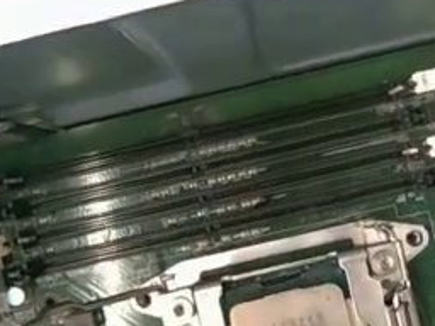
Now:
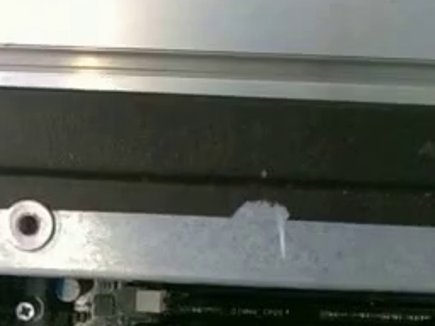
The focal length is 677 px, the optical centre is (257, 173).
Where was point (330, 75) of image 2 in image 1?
hidden
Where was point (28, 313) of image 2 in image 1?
out of view
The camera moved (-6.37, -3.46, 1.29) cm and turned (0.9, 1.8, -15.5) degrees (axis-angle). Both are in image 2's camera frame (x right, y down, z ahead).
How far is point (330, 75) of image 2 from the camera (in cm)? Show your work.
In image 1: hidden, so can't triangulate
Depth ≈ 24.7 cm
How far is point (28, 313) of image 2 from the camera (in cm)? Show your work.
In image 1: out of view, so can't triangulate
Depth ≈ 21.3 cm
